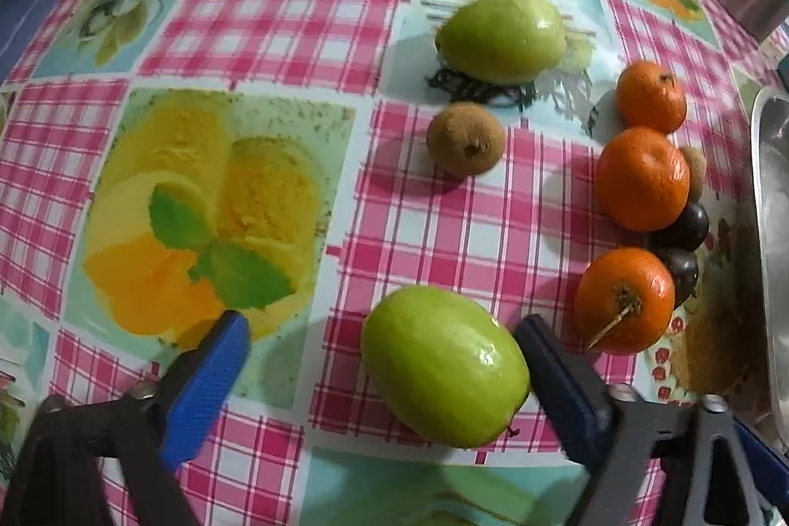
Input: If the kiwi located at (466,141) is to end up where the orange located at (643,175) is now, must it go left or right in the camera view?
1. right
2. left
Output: 1
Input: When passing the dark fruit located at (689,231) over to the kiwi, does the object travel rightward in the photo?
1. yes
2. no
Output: 2
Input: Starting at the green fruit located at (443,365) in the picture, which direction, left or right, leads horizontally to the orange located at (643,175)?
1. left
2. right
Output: 2
